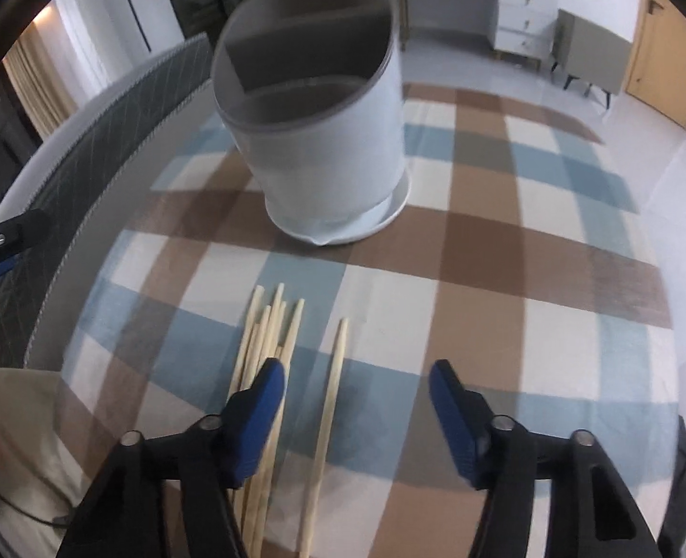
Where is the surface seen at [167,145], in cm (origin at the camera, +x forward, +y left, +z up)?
(72.2, 54.4, 41.2)

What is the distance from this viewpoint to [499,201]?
0.214 m

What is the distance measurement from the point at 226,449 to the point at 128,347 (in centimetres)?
20.3

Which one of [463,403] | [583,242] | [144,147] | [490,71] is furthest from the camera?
[490,71]

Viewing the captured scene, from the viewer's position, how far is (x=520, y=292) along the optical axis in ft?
0.569

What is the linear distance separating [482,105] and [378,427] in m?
0.375

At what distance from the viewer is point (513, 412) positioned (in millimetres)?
138

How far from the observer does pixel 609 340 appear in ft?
0.463

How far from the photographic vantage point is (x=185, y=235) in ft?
0.828

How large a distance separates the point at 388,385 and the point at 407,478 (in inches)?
2.21

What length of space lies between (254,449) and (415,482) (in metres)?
0.103

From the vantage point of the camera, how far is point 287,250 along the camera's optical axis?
0.220 metres

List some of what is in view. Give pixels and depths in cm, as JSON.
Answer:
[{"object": "lone chopstick", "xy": [326, 426], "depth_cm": 15.2}]

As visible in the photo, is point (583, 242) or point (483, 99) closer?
point (583, 242)

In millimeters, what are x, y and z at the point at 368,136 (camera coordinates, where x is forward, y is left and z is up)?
(140, -13, 74)

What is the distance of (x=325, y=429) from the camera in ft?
0.497

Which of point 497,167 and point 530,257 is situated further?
point 497,167

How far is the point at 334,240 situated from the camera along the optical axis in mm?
198
